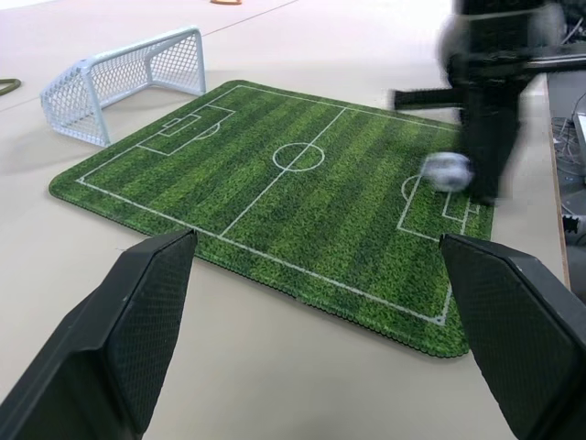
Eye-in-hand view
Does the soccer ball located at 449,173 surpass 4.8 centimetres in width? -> Nope
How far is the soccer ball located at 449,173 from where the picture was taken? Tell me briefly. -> The soccer ball located at 449,173 appears at a camera distance of 20.7 centimetres.
